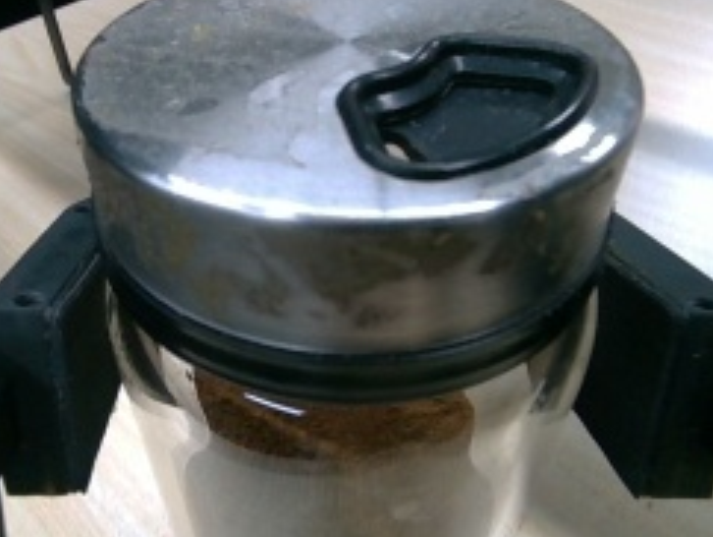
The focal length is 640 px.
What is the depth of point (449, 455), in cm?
6.7
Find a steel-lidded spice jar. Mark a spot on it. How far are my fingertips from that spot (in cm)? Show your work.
Where the fingertips would meet: pixel (326, 226), depth ≈ 11.2 cm
Steel-lidded spice jar: pixel (357, 119), depth ≈ 6.1 cm
Ahead = object depth - fingertip depth = 6.1 - 11.2 = -5.1 cm
Right of the fingertips ≈ -0.1 cm
Down from the fingertips ≈ -1.3 cm
Total distance = sqrt(ahead^2 + right^2 + down^2) = sqrt((-5.1)^2 + (-0.1)^2 + (-1.3)^2) = 5.3 cm
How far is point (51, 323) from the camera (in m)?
0.07
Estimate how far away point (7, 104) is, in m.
0.37
